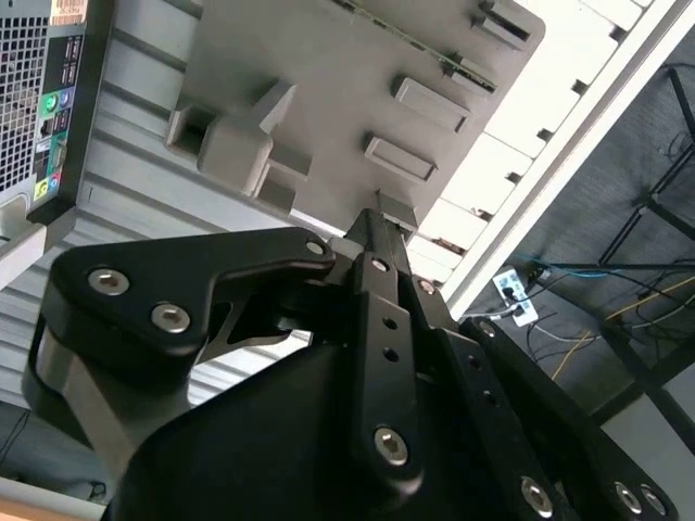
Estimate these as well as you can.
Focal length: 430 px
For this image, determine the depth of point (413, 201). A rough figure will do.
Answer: 360 millimetres.
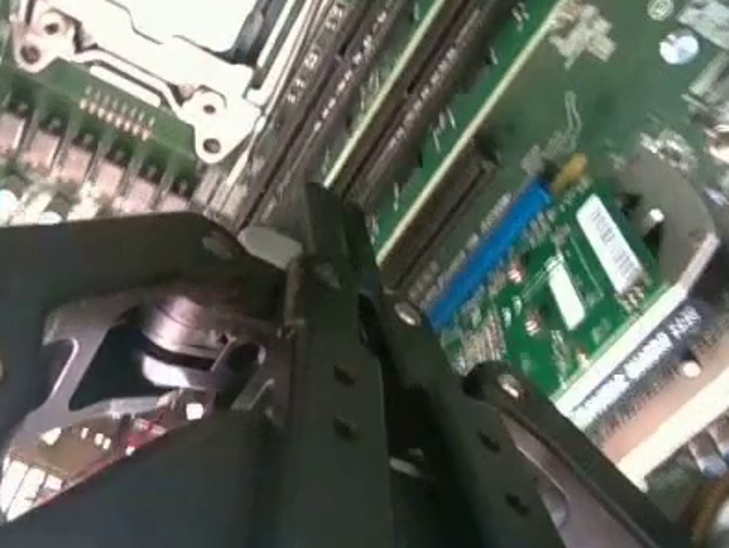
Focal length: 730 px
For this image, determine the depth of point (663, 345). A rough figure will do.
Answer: 156 millimetres.
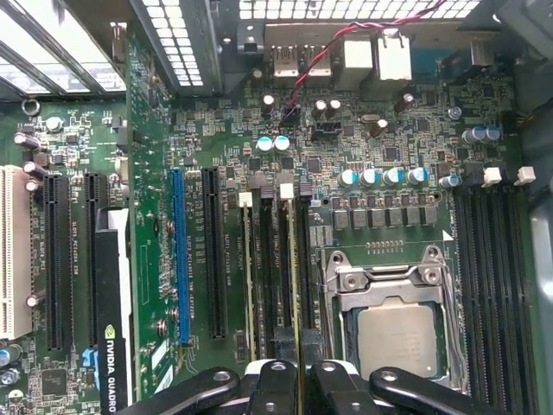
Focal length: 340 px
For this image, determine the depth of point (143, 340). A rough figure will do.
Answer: 119 millimetres.
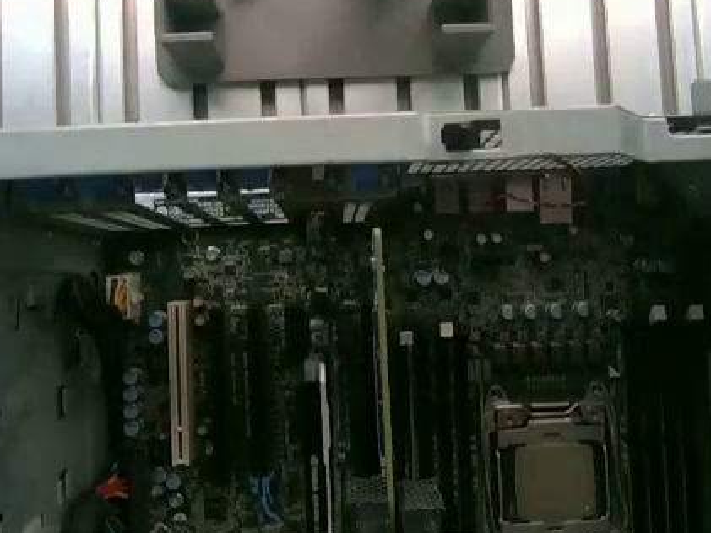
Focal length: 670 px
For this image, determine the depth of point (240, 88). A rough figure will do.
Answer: 387 millimetres.
